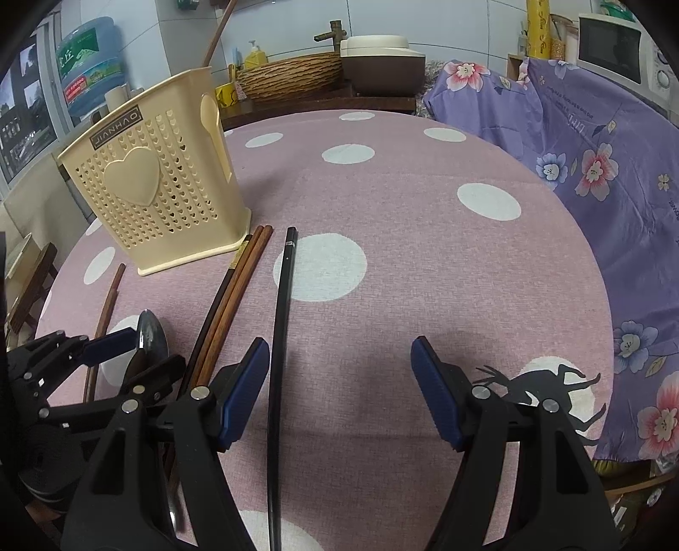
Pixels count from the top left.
Which sits further from the lens, the spot at pixel (396, 388) or the spot at pixel (331, 118)? Reply in plain English.
The spot at pixel (331, 118), by depth.
Which sits further from the lens, the spot at pixel (528, 351) or the spot at pixel (353, 479)? Reply in plain English.
The spot at pixel (528, 351), by depth.
Which sits further from the lens, the spot at pixel (399, 335) or the spot at pixel (169, 310)? Reply in plain English.
The spot at pixel (169, 310), by depth.
